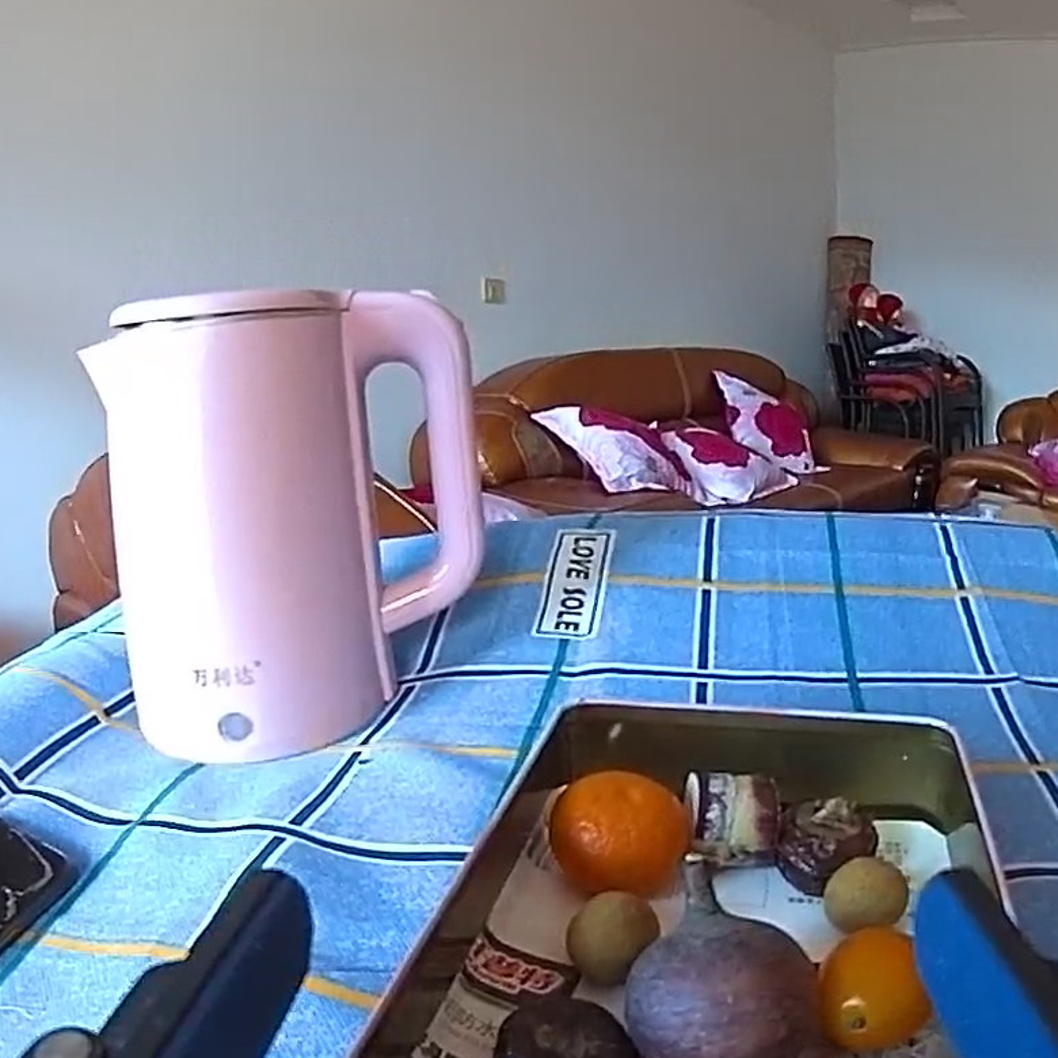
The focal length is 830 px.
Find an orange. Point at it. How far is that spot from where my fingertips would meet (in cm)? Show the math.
Where the fingertips would meet: at (607, 869), depth ≈ 13.1 cm
Orange: at (620, 829), depth ≈ 26.2 cm
Forward = object depth − fingertip depth = 26.2 − 13.1 = 13.1 cm
Right of the fingertips ≈ 0.4 cm
Down from the fingertips ≈ 2.2 cm
Total distance = √(forward² + right² + down²) = √(13.1² + 0.4² + 2.2²) = 13.3 cm
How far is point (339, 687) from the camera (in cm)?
38.6
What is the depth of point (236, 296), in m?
0.305
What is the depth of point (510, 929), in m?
0.251
